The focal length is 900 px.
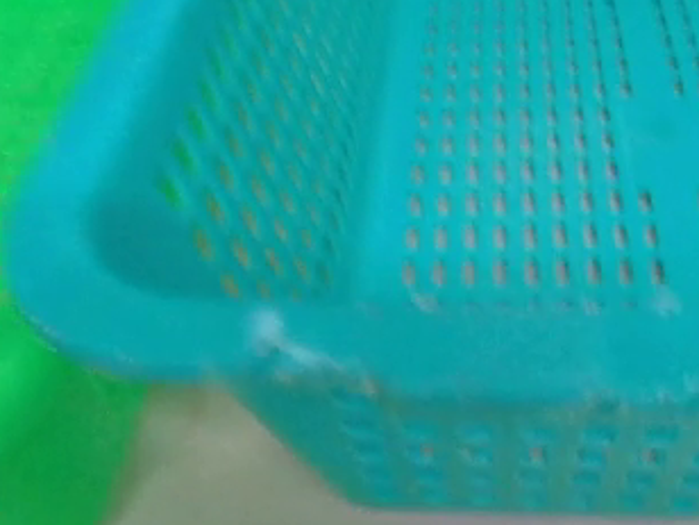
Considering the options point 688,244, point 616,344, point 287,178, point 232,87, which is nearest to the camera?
point 616,344

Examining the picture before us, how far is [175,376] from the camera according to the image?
0.388 feet

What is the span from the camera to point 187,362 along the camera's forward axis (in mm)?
117

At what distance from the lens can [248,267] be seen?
0.643 feet

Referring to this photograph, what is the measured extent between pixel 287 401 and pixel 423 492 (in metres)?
0.055

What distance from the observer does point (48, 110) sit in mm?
349

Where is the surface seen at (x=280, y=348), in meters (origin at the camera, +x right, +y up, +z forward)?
(-0.009, -0.011, 0.116)

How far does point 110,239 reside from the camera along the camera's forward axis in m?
0.143

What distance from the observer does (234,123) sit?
0.649ft

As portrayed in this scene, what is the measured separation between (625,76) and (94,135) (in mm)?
221

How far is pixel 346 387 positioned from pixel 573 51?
9.91 inches

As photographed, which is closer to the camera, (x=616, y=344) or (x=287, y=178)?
(x=616, y=344)

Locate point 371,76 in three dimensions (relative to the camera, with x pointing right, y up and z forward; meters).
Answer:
(0.008, 0.065, 0.312)

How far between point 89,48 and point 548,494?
279 mm

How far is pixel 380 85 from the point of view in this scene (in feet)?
1.060

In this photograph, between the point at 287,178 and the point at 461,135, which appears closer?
the point at 287,178

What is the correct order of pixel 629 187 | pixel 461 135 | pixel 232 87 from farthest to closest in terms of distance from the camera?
pixel 461 135, pixel 629 187, pixel 232 87

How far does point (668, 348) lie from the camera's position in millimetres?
109

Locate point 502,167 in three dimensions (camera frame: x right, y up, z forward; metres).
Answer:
(0.051, 0.031, 0.293)

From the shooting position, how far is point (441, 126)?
30.9cm

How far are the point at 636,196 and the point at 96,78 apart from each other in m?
0.173
